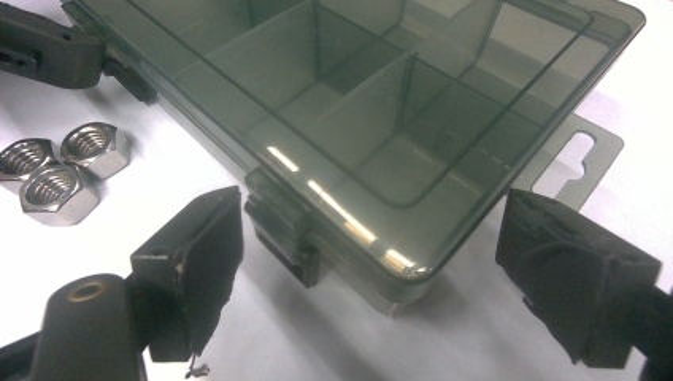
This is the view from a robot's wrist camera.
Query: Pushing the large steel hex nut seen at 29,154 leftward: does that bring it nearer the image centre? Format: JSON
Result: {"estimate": "no"}
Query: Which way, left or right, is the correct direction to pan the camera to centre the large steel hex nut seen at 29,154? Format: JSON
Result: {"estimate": "left"}
